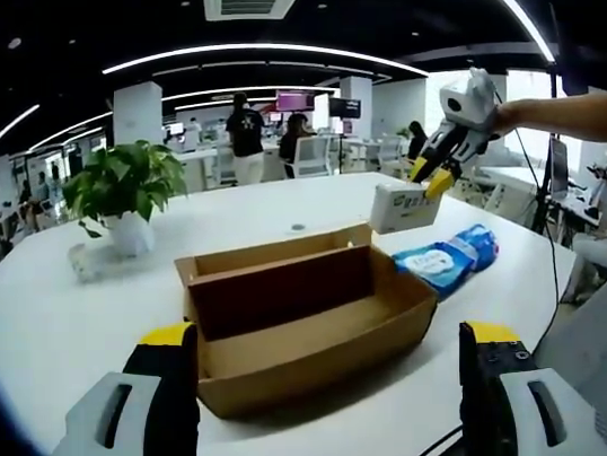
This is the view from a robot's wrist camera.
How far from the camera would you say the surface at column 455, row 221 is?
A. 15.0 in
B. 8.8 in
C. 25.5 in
C.

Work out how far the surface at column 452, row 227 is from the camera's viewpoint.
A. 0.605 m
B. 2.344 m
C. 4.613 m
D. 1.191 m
A.

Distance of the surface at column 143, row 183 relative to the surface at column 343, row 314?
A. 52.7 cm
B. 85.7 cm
A.

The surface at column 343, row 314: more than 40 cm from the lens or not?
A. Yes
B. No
B.

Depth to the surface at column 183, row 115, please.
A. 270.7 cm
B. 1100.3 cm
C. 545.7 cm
C.

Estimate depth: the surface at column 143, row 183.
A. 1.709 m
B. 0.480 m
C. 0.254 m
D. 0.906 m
B.

